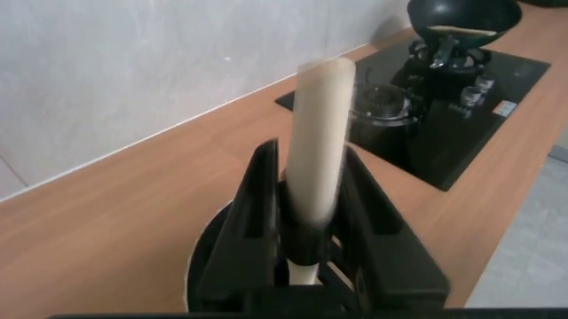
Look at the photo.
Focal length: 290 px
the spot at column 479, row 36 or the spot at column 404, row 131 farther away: the spot at column 479, row 36
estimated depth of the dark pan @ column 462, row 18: 898 mm
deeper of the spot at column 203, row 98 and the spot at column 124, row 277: the spot at column 203, row 98
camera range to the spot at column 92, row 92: 502 mm
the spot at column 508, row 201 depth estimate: 475 mm
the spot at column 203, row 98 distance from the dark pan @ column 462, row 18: 846 mm
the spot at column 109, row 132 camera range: 560 mm
